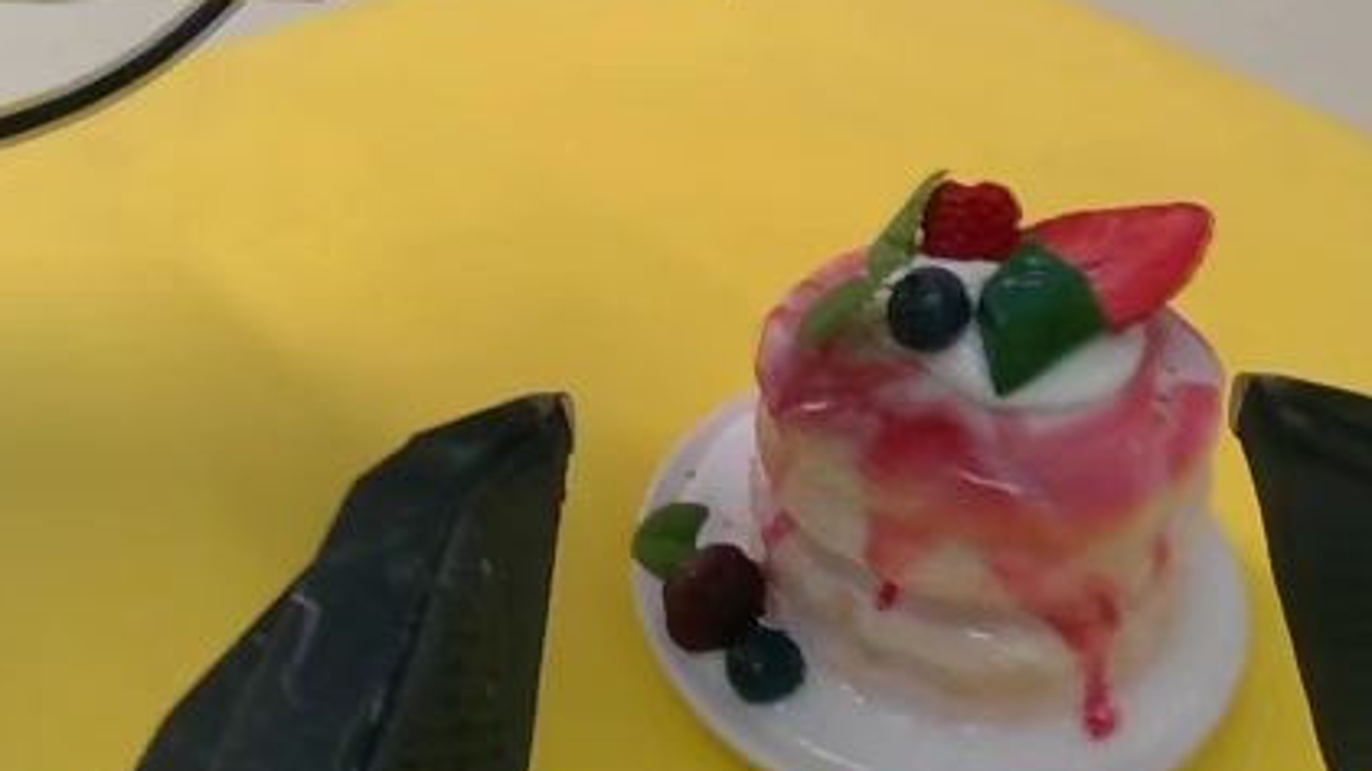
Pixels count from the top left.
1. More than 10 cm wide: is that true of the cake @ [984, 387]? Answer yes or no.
no
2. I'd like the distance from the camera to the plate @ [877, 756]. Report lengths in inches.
The plate @ [877, 756] sits about 8.7 in away.
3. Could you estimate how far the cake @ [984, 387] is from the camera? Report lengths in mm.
About 209 mm.
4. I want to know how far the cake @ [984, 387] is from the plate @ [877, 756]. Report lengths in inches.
About 2.7 in apart.
